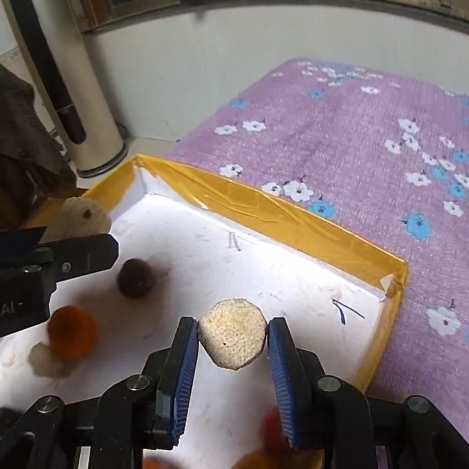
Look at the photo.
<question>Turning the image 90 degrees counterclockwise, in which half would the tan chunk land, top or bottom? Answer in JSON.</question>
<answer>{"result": "bottom"}</answer>
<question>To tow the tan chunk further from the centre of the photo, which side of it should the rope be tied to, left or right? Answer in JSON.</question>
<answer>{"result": "left"}</answer>
